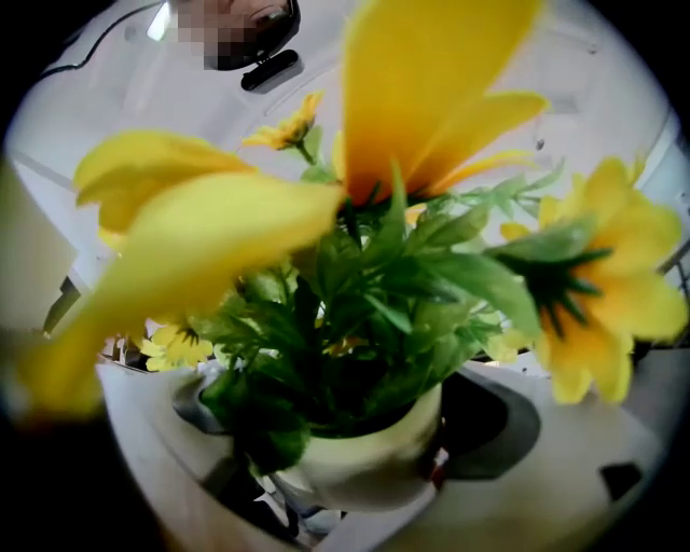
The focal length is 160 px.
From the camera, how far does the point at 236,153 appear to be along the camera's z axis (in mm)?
1694

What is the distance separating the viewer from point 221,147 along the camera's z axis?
1531 mm

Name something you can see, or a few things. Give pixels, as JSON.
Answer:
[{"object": "pale pot", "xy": [367, 454]}]
